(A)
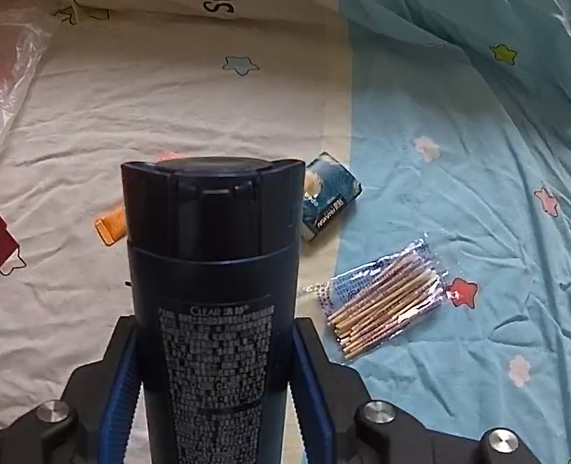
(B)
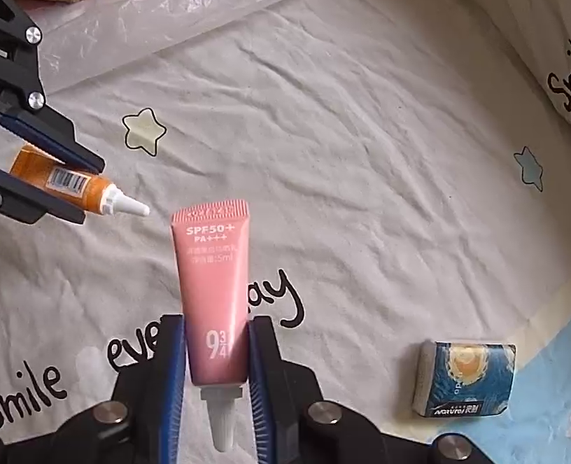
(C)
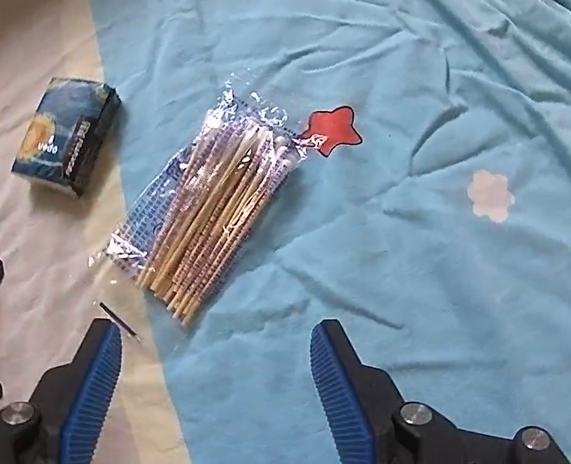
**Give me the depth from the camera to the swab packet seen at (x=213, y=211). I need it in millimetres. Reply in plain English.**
The photo places the swab packet seen at (x=213, y=211) at a depth of 198 millimeters.

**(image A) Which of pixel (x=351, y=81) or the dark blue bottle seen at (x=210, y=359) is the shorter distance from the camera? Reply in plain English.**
Of pixel (x=351, y=81) and the dark blue bottle seen at (x=210, y=359), the shallower in depth is the dark blue bottle seen at (x=210, y=359).

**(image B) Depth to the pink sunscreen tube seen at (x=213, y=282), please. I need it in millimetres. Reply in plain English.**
From where the picture was taken, the pink sunscreen tube seen at (x=213, y=282) is about 119 millimeters away.

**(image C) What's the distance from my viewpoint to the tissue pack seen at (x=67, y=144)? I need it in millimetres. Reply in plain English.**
The camera is separated from the tissue pack seen at (x=67, y=144) by 202 millimeters.

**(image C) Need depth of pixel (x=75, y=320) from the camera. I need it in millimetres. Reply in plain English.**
The distance from the camera to pixel (x=75, y=320) is 201 millimeters.

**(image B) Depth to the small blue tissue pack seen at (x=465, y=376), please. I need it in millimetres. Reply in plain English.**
The small blue tissue pack seen at (x=465, y=376) lies at roughly 226 millimeters from the camera.

